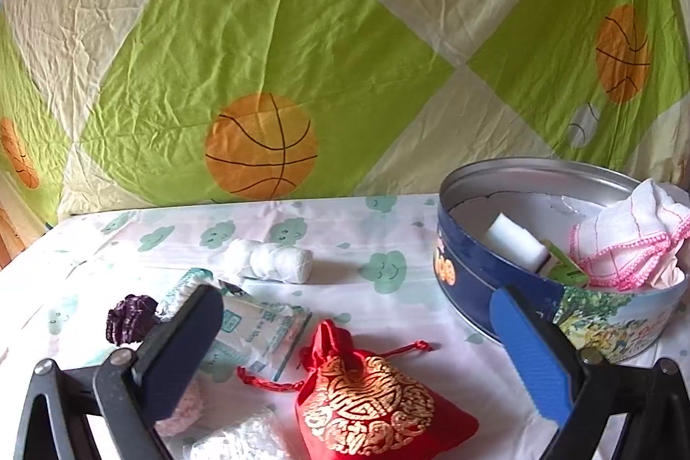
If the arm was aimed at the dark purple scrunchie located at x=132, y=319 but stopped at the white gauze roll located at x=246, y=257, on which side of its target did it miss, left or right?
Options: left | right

right

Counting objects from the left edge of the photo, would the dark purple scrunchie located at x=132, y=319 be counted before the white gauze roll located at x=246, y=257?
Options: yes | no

yes

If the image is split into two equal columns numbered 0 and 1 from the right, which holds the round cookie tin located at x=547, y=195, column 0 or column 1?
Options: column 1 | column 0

column 0

